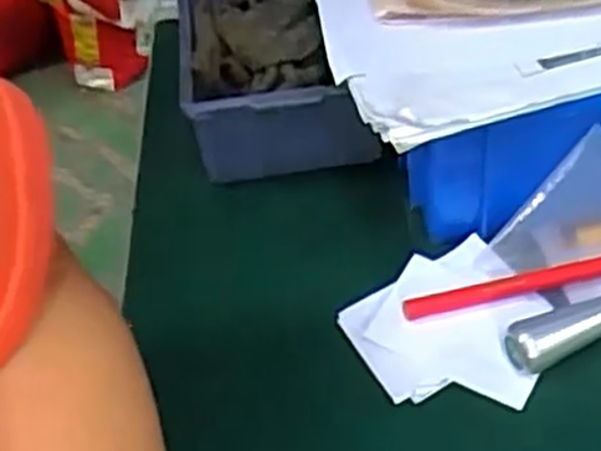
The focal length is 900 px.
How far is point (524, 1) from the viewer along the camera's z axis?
1.260 ft

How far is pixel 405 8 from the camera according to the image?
387mm

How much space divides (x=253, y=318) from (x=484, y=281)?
0.104 m

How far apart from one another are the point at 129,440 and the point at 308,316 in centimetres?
15.4

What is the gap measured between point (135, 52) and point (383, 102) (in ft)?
5.831

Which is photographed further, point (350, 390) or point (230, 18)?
point (230, 18)

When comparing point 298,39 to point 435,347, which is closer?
point 435,347

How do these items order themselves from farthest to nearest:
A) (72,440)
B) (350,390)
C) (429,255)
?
(429,255) > (350,390) > (72,440)

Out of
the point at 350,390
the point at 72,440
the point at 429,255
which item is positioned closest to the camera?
the point at 72,440

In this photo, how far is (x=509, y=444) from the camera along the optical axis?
34.6 centimetres

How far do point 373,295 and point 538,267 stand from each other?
7.5 centimetres

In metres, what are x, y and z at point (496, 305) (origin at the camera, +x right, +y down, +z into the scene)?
(0.085, 0.035, 0.386)

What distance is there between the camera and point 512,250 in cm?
39.3

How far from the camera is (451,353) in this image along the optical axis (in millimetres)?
372

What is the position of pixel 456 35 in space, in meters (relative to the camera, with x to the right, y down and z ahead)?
(0.068, -0.082, 0.390)

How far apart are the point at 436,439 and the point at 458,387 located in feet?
0.084

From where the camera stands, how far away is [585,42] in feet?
1.199

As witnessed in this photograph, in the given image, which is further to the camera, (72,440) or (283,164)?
(283,164)

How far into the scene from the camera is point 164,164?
508 mm

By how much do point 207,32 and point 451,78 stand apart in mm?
155

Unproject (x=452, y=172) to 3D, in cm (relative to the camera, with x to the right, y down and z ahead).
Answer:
(7.4, -2.6, 43.4)

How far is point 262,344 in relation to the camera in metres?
0.395

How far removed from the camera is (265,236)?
44.6 centimetres
